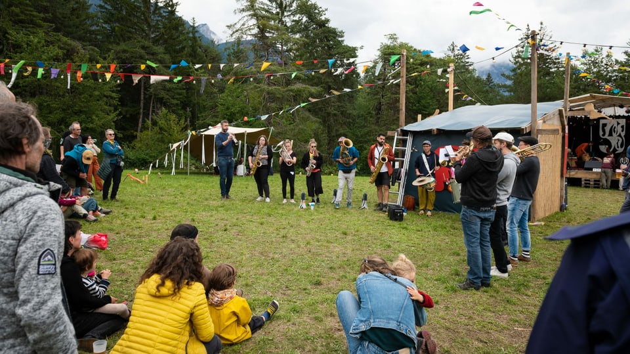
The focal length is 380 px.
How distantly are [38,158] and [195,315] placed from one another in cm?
147

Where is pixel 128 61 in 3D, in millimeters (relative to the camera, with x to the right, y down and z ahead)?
(-14956, -9252, 30281)

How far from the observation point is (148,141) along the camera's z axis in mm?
25766

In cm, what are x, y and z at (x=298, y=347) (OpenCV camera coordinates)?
(-14, 146, 326)

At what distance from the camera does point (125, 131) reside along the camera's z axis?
3291 cm

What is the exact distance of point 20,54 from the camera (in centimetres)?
1984

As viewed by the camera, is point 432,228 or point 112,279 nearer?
point 112,279

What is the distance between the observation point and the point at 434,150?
9594 mm

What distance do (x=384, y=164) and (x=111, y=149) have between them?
6379 millimetres

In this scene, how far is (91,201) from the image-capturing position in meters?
7.66

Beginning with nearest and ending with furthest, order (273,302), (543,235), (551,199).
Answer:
(273,302) < (543,235) < (551,199)

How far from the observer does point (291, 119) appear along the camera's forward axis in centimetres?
2684

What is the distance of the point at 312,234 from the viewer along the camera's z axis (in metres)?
7.06

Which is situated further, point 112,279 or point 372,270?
point 112,279

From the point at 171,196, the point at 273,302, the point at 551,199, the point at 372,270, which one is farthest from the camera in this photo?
the point at 171,196

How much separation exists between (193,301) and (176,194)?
9.76 metres

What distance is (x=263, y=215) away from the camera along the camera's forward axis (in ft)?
28.2

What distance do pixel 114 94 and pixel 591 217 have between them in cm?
2637

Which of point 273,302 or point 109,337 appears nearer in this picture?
point 109,337

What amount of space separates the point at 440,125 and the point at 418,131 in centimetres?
57

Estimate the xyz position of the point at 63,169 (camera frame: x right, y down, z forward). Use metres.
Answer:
(-4.91, -0.15, 7.38)

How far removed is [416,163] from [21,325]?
28.7 ft

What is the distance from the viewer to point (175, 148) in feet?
59.4
